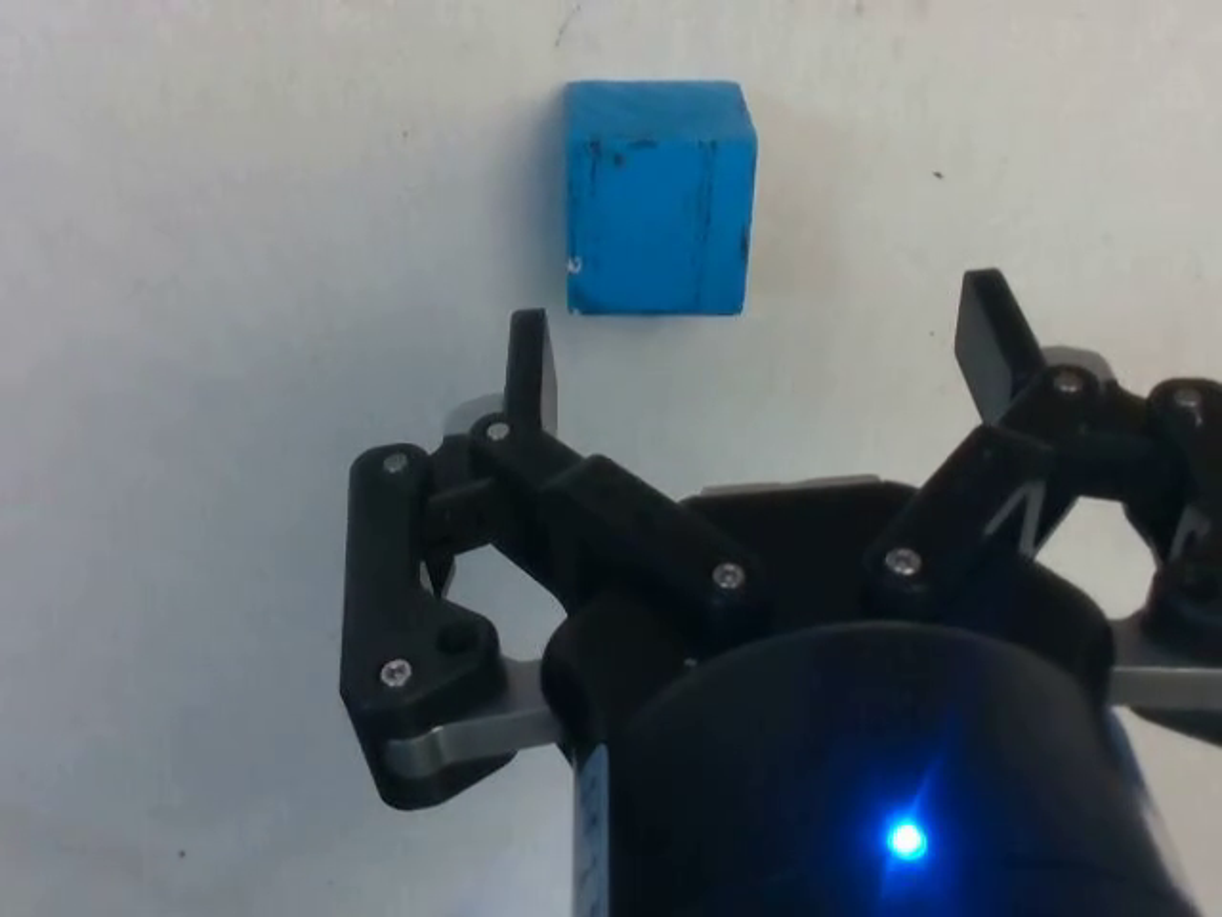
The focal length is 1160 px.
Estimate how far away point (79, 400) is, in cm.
39.1
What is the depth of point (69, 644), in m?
0.450
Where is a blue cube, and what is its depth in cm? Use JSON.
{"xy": [659, 195], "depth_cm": 30.1}
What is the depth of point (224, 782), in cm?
49.6
